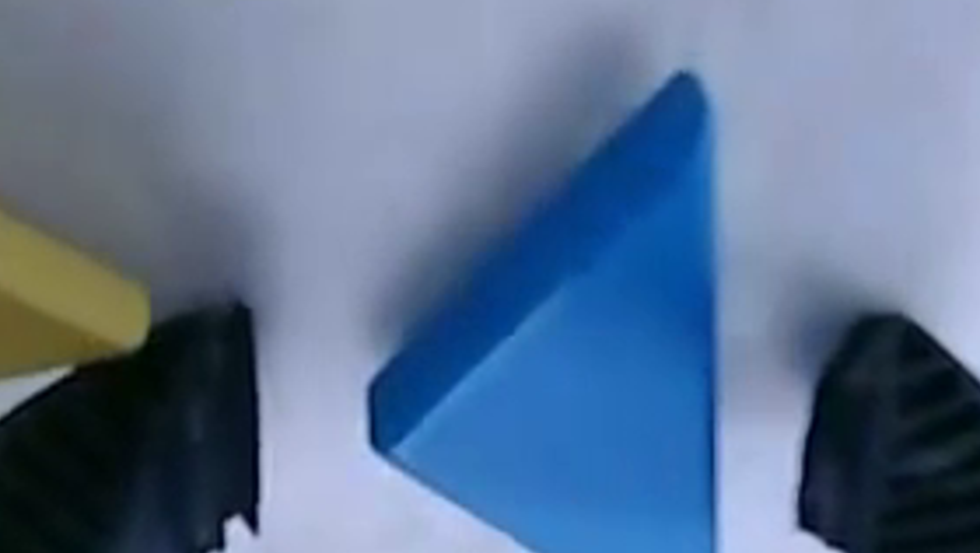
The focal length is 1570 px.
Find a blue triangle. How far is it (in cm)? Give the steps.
Pixel: (600, 386)
Edge pixels: (382, 367), (715, 363)
Size in the image = sqrt((715 - 382)^2 + (367 - 363)^2) = 333 px
True size: about 2.7 cm
Distance from the camera = focal length * true size / size in the image = 1570 * 2.7 / 333 = 12.7 cm
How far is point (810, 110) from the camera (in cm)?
12.2
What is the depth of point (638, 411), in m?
0.127
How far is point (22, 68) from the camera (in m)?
0.119
